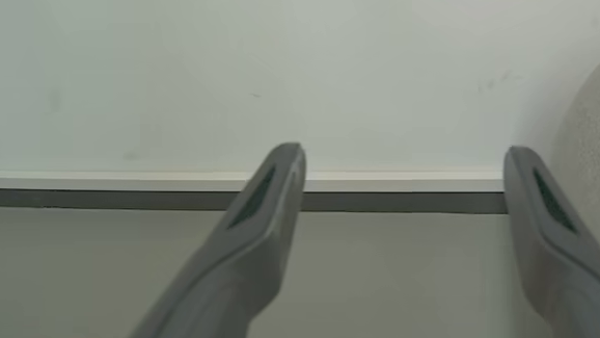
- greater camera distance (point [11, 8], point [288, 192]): point [11, 8]
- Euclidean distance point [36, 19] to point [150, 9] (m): 0.15
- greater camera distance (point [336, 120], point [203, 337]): point [336, 120]
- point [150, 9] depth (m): 0.60
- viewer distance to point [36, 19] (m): 0.65
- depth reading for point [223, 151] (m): 0.72
